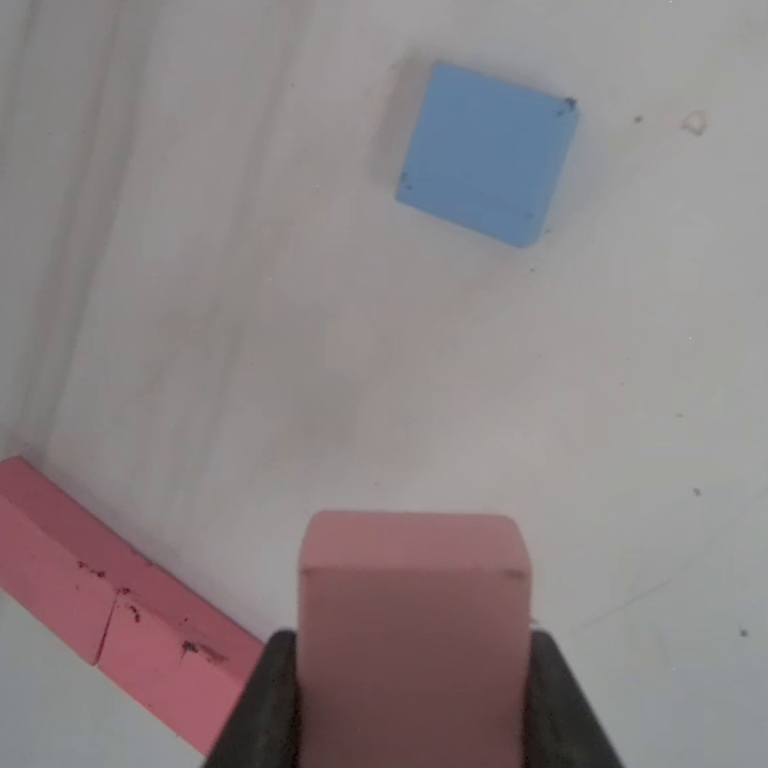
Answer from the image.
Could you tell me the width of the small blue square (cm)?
3.1 centimeters.
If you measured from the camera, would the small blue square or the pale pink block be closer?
The pale pink block.
